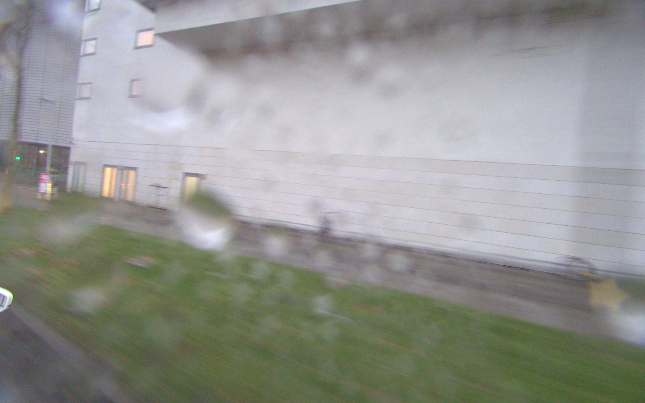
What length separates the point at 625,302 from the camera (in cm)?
765

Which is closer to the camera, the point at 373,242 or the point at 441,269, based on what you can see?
the point at 441,269

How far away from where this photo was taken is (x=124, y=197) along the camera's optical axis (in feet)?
67.2

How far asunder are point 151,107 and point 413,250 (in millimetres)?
17109

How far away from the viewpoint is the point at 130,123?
20.5m

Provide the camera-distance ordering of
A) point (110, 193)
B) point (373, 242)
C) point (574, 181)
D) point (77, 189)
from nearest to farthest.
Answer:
point (574, 181) → point (373, 242) → point (110, 193) → point (77, 189)

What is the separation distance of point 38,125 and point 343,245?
111 ft

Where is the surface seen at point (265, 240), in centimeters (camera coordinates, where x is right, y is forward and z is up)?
(-198, 1118, -98)

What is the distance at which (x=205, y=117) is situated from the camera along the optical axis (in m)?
17.8

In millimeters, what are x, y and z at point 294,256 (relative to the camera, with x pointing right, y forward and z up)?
(-783, 8687, -1152)

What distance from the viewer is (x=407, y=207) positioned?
13.0m

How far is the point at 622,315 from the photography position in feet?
21.0

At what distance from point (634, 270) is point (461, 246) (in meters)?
4.80

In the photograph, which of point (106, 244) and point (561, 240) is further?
point (561, 240)

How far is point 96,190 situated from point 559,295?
82.1ft

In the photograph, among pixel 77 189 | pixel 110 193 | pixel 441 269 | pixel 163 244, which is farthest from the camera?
pixel 77 189

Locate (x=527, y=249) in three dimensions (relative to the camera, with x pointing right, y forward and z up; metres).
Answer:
(6.83, 11.14, -1.26)

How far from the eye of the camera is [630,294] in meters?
8.79

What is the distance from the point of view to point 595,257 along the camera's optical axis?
1035cm

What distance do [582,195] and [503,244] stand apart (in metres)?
2.74

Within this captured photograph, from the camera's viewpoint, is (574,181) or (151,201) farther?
(151,201)

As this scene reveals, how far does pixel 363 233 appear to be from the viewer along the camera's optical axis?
13.6m

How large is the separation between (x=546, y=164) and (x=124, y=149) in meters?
22.1
